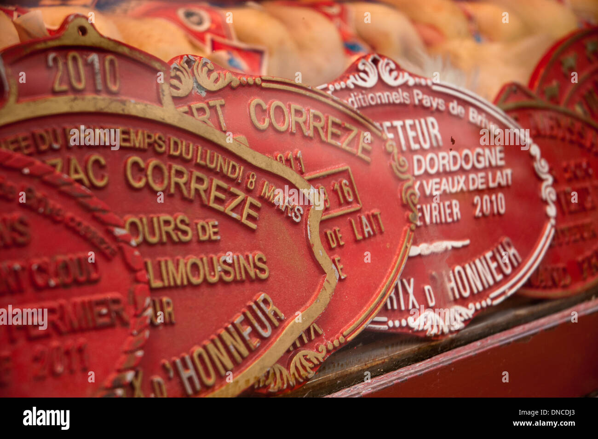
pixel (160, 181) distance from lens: 46.9 cm.
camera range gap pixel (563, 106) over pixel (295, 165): 18.1 cm.
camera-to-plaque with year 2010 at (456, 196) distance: 61.6 cm.
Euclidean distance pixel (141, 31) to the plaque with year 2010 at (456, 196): 25.6 cm.
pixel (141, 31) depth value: 49.4 cm.
